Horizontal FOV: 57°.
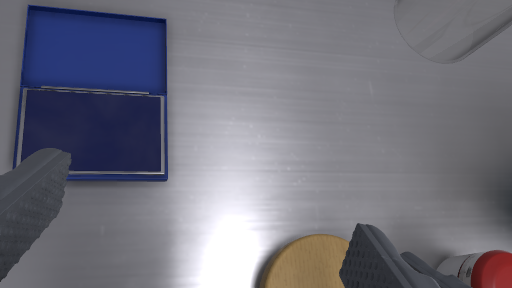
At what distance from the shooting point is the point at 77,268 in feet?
1.10

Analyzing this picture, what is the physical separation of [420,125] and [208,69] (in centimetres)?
21.3

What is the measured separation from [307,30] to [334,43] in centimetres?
3.0

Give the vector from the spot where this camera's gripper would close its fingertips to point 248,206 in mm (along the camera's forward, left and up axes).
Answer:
(205, -11, -23)

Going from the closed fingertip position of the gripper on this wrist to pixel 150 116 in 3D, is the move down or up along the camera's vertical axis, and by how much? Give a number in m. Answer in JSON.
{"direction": "up", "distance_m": 0.050}

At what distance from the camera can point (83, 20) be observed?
397mm

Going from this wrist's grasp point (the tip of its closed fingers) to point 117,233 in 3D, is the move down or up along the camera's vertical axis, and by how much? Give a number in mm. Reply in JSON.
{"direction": "down", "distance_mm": 38}

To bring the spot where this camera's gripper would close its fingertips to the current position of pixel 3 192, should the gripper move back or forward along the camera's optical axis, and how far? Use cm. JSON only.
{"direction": "back", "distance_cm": 5.7}

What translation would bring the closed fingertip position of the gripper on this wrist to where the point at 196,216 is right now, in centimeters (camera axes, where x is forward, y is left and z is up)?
(19.0, 3.0, -2.9)

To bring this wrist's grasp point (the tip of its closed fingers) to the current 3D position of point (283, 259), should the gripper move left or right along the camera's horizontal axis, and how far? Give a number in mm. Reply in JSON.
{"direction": "right", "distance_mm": 37}

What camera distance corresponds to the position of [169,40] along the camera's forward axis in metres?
0.42

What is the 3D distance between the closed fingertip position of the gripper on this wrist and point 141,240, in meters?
0.19

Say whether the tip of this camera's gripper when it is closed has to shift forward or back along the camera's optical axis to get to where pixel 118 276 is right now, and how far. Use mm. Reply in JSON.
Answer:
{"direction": "forward", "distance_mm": 160}

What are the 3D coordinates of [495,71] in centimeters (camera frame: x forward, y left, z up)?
(51.7, -26.1, 7.9)

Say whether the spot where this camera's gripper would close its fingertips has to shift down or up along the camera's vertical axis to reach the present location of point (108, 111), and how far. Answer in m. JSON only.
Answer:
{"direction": "up", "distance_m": 0.053}

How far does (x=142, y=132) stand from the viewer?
1.207ft

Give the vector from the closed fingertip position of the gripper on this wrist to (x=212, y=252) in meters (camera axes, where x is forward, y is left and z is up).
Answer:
(0.184, 0.017, -0.056)

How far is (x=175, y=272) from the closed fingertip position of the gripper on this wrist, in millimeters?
190

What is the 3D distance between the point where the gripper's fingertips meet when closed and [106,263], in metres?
0.19

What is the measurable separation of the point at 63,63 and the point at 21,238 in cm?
27.3
